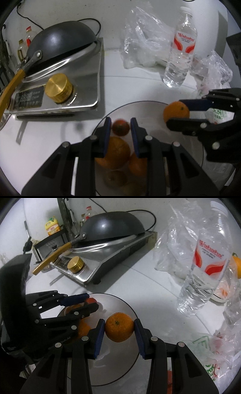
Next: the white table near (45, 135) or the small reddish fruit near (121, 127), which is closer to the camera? The small reddish fruit
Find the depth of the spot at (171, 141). About 12.6 centimetres
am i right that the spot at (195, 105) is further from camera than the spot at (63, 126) No
